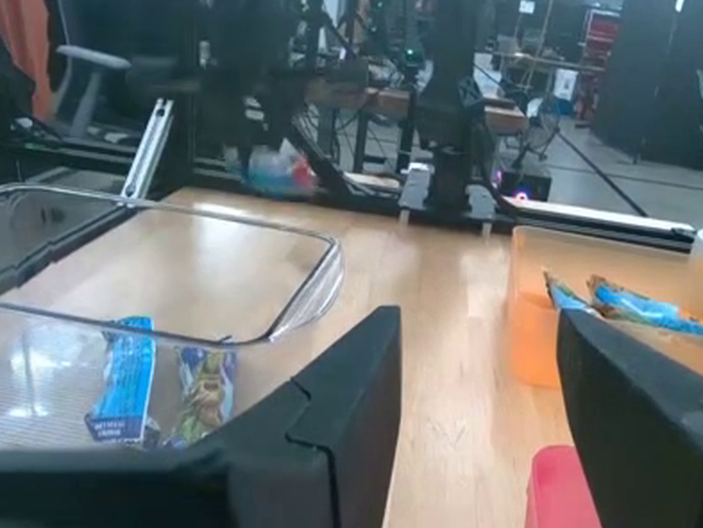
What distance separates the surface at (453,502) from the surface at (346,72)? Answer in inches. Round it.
14 inches
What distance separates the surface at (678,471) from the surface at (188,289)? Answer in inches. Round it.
19 inches
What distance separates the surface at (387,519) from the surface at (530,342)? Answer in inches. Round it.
7 inches
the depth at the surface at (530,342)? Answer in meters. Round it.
0.42 meters
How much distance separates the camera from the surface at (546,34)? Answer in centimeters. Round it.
406 centimeters
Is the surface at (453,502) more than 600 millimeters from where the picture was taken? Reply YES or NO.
NO
